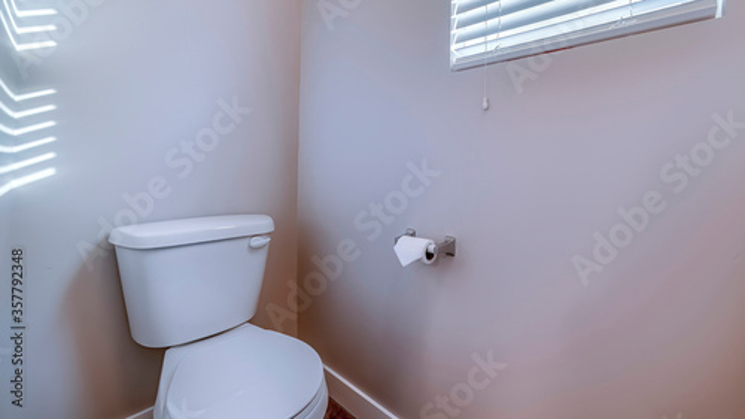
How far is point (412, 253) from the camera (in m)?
0.928
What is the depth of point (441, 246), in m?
0.963
